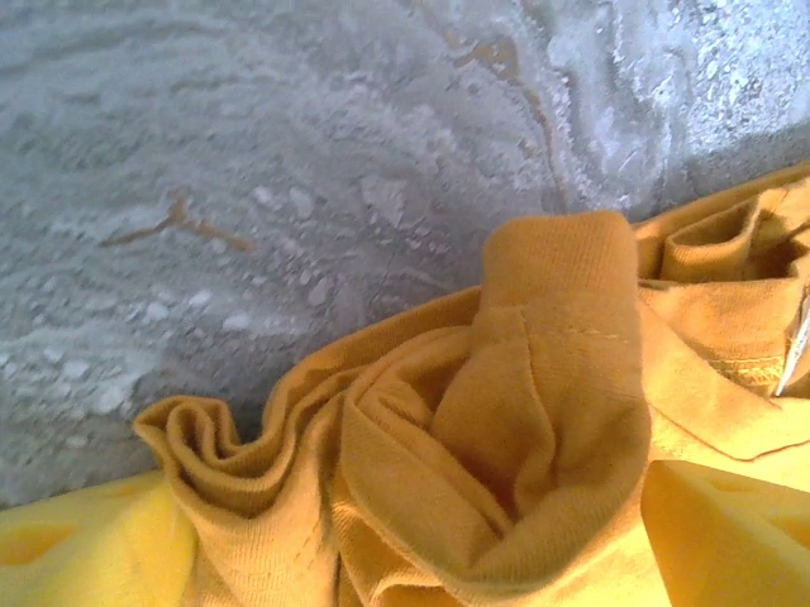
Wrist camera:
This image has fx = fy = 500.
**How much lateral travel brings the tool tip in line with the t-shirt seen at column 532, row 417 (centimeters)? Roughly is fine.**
right 2

